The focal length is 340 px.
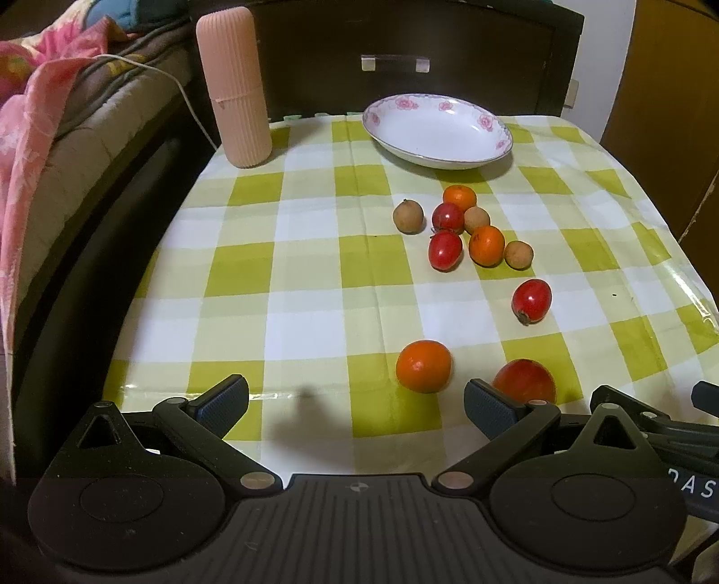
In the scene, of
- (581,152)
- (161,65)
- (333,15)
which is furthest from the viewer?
(581,152)

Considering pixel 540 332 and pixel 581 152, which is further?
pixel 581 152

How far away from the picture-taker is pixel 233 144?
331mm

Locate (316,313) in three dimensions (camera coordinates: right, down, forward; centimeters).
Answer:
(-3.1, 0.7, 24.8)

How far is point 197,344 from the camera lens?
0.23 m

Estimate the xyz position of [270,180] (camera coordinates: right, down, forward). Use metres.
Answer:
(-0.098, -0.138, 0.347)

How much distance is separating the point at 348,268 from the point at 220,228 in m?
0.14

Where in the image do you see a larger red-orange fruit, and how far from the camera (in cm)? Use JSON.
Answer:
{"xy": [526, 381], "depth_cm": 17.8}

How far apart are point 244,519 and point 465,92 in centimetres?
53.2

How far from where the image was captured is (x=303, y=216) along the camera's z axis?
31.0 centimetres

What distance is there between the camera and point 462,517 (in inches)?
1.91

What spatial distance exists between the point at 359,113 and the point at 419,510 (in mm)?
496

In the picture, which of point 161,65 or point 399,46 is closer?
point 161,65

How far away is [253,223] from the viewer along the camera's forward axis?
0.30 m

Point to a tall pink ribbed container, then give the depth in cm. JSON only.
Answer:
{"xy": [235, 88], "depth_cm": 27.5}

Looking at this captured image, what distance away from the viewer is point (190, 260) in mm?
276

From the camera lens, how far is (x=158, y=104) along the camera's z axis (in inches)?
12.01

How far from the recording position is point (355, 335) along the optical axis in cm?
23.7

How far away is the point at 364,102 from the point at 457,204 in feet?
0.84
